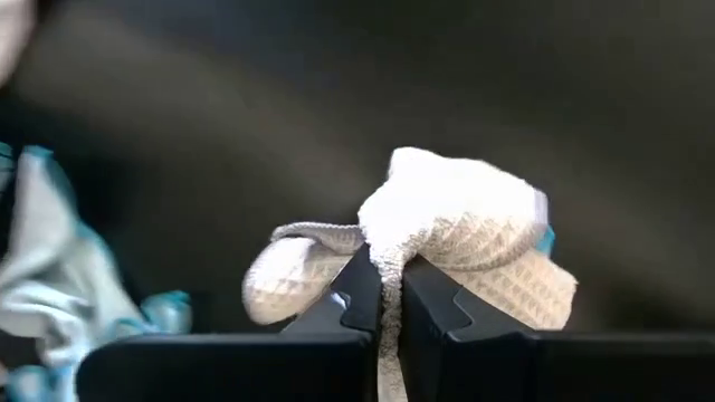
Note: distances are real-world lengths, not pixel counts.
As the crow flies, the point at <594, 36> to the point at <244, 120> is 25.4cm.
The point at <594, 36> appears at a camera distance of 23.1cm.
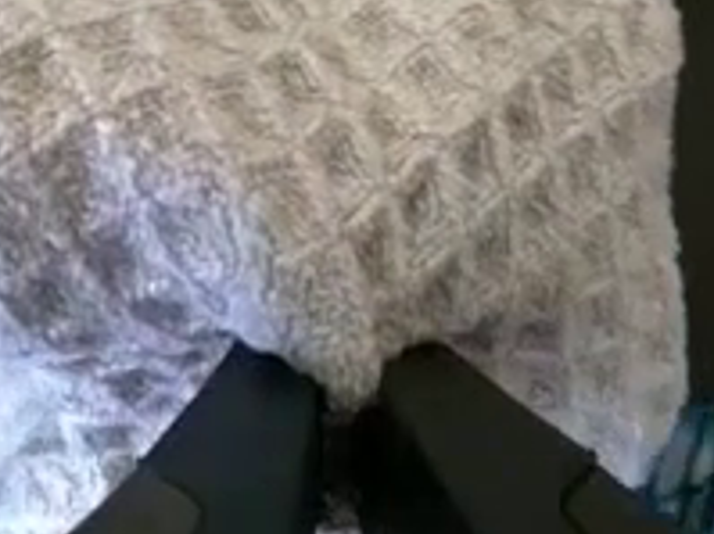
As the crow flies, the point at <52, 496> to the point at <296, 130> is 4.6cm.
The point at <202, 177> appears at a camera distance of 9.1cm.
